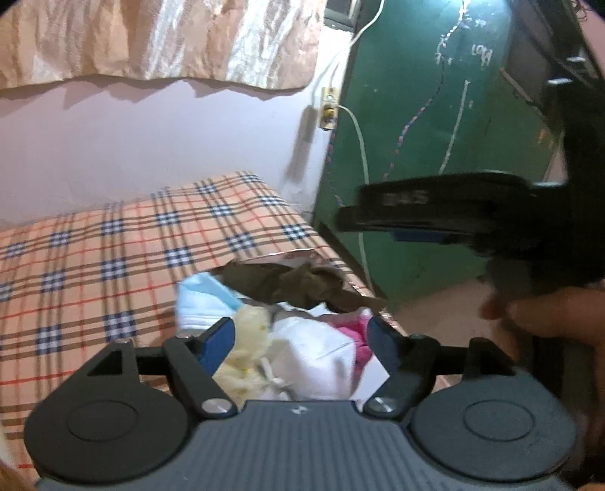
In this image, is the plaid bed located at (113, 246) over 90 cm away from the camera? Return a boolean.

false

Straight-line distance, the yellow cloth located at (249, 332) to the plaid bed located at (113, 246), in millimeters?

285 mm

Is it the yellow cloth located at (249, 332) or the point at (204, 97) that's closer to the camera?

the yellow cloth located at (249, 332)

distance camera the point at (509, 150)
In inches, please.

20.2 in

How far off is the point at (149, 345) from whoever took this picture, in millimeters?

262 mm

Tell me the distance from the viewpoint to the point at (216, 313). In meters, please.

0.257 m

